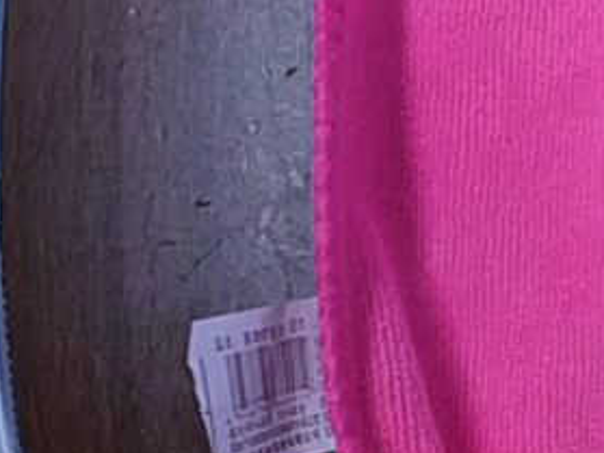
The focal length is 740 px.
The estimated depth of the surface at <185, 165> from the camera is 12.9 centimeters.
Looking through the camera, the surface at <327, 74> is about 11.2 centimeters away.
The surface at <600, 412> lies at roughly 10.9 centimeters from the camera.
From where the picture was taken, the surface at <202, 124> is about 12.7 centimeters away.
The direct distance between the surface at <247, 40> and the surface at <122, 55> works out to 2.5 centimeters.
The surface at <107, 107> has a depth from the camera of 13.3 centimeters.
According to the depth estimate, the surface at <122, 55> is 13.1 centimeters from the camera.
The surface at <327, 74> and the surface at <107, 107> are 4.6 centimeters apart.
